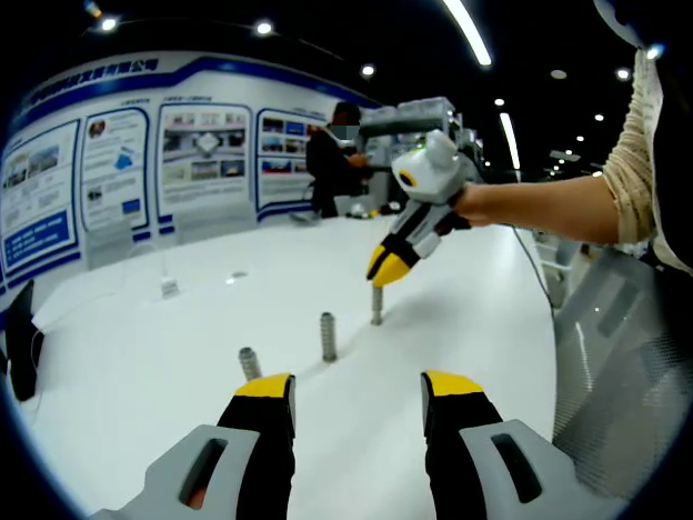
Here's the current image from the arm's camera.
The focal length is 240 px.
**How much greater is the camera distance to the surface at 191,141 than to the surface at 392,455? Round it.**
5 ft

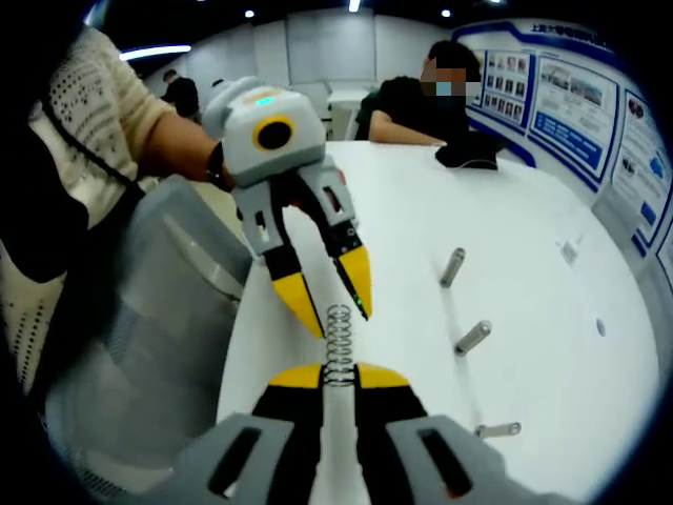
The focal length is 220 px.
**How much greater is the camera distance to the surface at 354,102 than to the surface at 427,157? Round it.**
3 ft

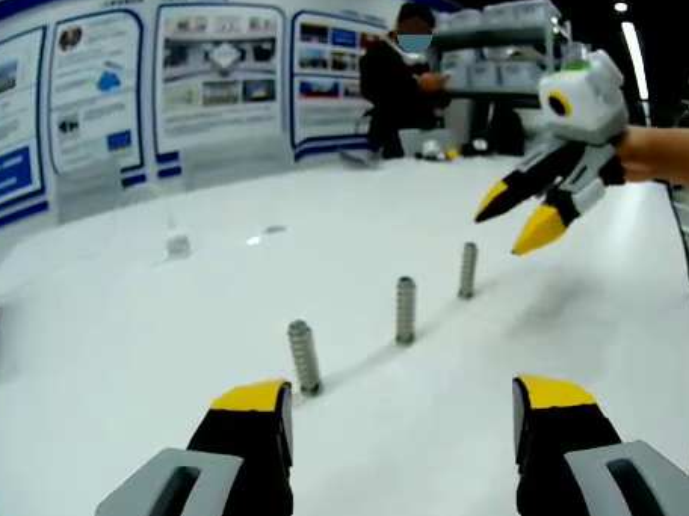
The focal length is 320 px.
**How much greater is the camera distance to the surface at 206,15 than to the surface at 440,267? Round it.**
4 ft

